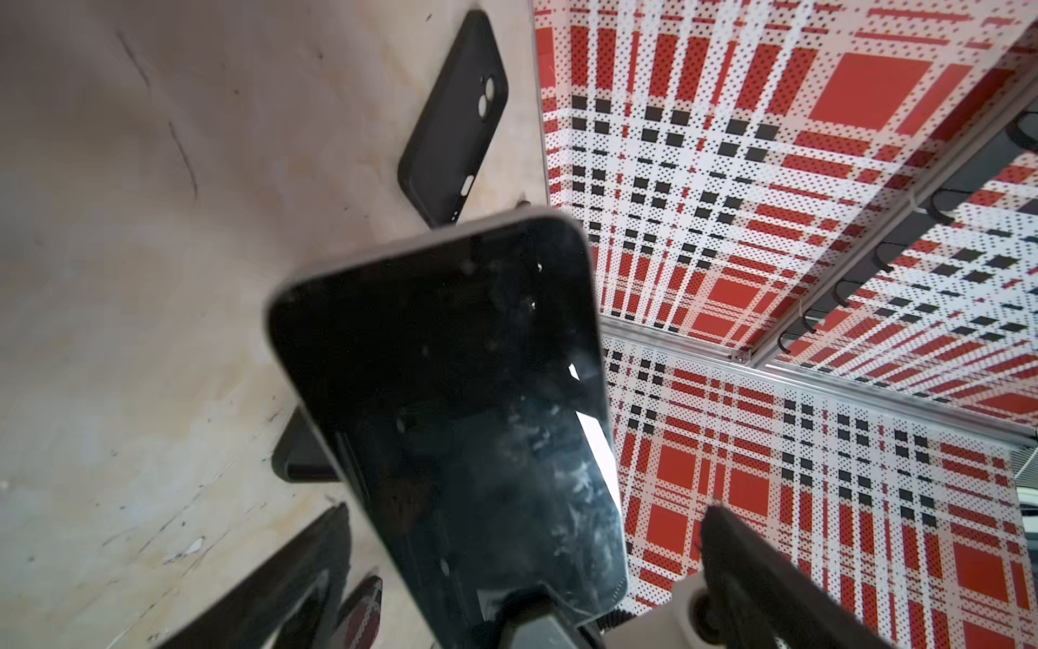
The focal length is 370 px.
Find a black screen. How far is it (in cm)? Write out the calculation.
Location: (449, 421)
Opposite edges: (332, 463), (608, 405)
Size in the image = sqrt((608 - 332)^2 + (463 - 405)^2) = 282 px
True size: about 7.1 cm
Depth = focal length * true size / size in the image = 370 * 7.1 / 282 = 9.3 cm
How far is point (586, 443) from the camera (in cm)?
10.5
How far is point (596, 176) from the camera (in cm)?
60.0
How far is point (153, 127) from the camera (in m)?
0.122
